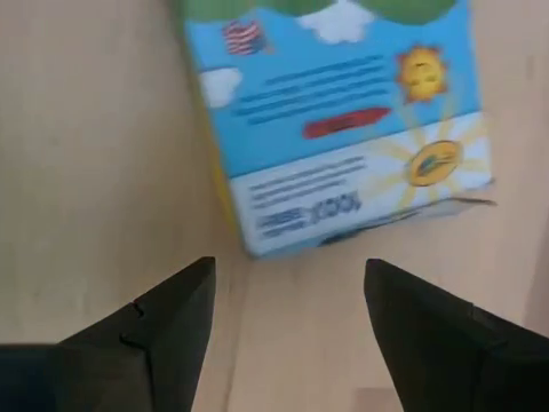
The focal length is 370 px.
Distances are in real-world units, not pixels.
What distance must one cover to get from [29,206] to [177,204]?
0.042m

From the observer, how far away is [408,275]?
3.66 inches

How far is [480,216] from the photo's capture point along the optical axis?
5.41 inches

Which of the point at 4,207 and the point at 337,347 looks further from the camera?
the point at 337,347

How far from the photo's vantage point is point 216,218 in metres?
0.117

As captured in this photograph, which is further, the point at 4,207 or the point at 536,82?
the point at 536,82

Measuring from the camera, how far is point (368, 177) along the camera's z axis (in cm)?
9.7

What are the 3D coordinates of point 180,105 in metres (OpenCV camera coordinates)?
(-0.028, -0.030, 0.110)

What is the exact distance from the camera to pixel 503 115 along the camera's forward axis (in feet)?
0.440

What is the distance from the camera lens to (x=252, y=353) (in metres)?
0.125

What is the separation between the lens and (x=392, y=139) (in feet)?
0.320

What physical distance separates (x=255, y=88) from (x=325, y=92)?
0.057 feet

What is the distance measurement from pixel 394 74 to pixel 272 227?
0.049m

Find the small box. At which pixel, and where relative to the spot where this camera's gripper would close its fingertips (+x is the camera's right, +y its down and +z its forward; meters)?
[340,119], offset (0.010, -0.041, -0.016)

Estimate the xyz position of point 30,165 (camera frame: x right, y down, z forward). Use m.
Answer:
(-0.070, -0.012, 0.103)

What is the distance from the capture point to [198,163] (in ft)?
0.371
